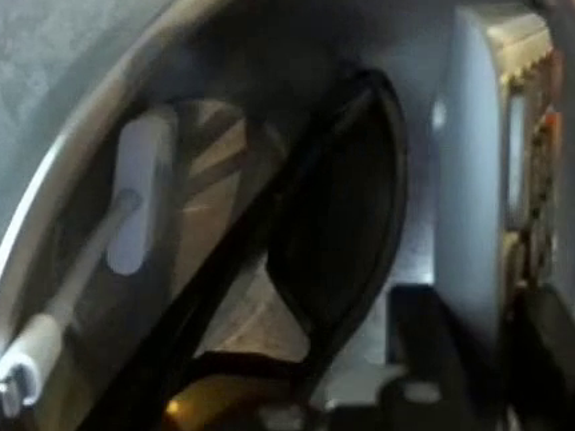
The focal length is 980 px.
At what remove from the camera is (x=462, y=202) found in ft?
0.525

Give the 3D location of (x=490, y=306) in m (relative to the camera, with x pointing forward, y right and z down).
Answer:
(0.157, 0.033, 0.015)

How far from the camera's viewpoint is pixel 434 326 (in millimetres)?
150

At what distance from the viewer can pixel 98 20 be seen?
0.233 metres

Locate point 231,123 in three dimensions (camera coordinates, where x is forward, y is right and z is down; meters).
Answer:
(0.247, -0.014, -0.023)

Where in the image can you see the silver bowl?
(183, 15)

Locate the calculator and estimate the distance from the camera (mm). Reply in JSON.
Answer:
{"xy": [467, 160], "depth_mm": 159}

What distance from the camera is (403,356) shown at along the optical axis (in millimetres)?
148

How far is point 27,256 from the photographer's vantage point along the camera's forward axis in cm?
14.7

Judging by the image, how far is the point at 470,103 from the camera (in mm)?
157

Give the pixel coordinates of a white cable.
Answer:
(36, 352)

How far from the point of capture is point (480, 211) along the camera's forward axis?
157 mm

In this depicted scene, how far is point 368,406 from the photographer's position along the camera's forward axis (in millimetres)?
134
